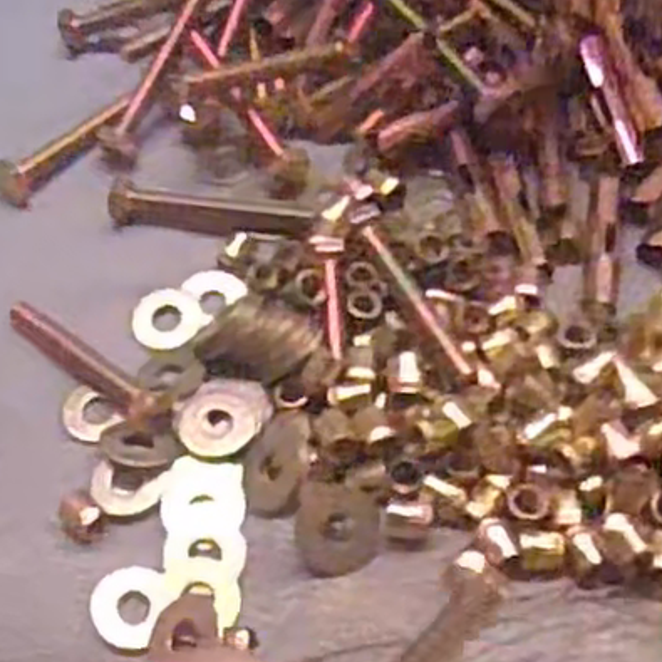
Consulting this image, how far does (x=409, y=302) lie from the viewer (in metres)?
0.312

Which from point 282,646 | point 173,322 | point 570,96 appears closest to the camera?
point 282,646

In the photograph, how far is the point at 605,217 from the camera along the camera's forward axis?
1.111ft

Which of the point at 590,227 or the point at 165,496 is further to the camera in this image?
the point at 590,227

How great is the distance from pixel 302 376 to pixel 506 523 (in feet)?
0.212

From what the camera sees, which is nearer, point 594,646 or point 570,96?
point 594,646

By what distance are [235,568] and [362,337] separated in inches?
2.90

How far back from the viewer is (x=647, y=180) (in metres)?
0.345

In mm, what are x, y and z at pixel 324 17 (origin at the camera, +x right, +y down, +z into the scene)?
(-3, -102, 379)

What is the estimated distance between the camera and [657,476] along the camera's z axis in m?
0.278

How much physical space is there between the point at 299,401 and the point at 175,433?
0.034 metres

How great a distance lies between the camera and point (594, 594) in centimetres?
27.5

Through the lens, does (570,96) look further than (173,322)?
Yes

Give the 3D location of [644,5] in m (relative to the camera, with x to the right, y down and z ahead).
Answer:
(0.097, -0.101, 0.374)

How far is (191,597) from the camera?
0.272m

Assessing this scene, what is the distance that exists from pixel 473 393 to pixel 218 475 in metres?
0.069

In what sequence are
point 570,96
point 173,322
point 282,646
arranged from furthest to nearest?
point 570,96, point 173,322, point 282,646

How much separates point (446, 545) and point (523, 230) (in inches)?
4.13

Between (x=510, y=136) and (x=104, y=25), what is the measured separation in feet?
0.496

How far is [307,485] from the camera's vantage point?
282 mm

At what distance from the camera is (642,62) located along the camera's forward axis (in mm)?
363

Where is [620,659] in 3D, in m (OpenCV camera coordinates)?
(0.067, 0.076, 0.265)

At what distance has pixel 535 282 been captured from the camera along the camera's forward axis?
32.4 cm
